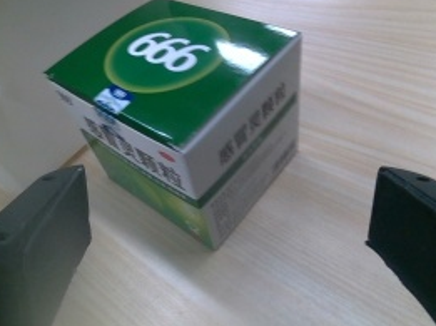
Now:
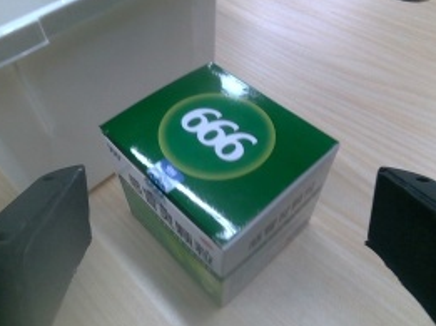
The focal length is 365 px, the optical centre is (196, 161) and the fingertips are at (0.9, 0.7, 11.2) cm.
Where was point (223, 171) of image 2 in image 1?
[175, 81]
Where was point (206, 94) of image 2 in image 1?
[153, 22]
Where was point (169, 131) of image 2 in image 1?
[116, 60]
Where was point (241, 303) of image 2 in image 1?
[235, 242]
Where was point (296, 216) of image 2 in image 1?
[274, 131]
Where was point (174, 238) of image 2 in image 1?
[145, 177]
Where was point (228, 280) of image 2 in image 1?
[208, 206]
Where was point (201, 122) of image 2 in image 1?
[149, 46]
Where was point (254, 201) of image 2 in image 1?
[211, 100]
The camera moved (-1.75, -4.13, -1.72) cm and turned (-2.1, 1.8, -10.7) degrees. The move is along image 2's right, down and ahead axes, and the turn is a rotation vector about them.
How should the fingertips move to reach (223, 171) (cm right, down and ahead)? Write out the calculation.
Same point in image 1: (175, 81)
Lens distortion: small
With the camera's turn undone = (175, 81) rotated by (2.1, -1.8, 10.7) degrees = (180, 63)
Shift in y = 63 - 171 = -108 px
Pixels from centre = 63 - 161 = -98 px
Depth = (focal length * move down - pixels from centre * move ahead) / shift = (365 * (-4.13) - (-98) * (-1.72)) / (-108) = (-1507.45 - 168.56) / (-108) = -1676.01 / (-108) = 15.5 cm
Right of the camera = (x - centre x) * depth / focal length = (223 - 196) * 15.5 / 365 = 1.1 cm
Down from the camera = (y - centre y) * depth / focal length = (171 - 161) * 15.5 / 365 = 0.4 cm
From the fingertips = (right, down, depth) - fingertips = (1.1, 0.4, 15.5) - (0.9, 0.7, 11.2) = (0.2, -0.3, 4.3) cm
Would the fingertips close on that exact spot? no
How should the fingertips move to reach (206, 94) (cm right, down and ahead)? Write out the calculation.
Same point in image 1: (153, 22)
Lens distortion: small
With the camera's turn undone = (153, 22) rotated by (2.1, -1.8, 10.7) degrees = (169, -1)
Shift in y = -1 - 94 = -95 px
Pixels from centre = -1 - 161 = -162 px
Depth = (focal length * move down - pixels from centre * move ahead) / shift = (365 * (-4.13) - (-162) * (-1.72)) / (-95) = (-1507.45 - 278.64) / (-95) = -1786.09 / (-95) = 18.8 cm
Right of the camera = (x - centre x) * depth / focal length = (206 - 196) * 18.8 / 365 = 0.5 cm
Down from the camera = (y - centre y) * depth / focal length = (94 - 161) * 18.8 / 365 = -3.5 cm
From the fingertips = (right, down, depth) - fingertips = (0.5, -3.5, 18.8) - (0.9, 0.7, 11.2) = (-0.4, -4.2, 7.6) cm
Would the fingertips close on that exact spot? no
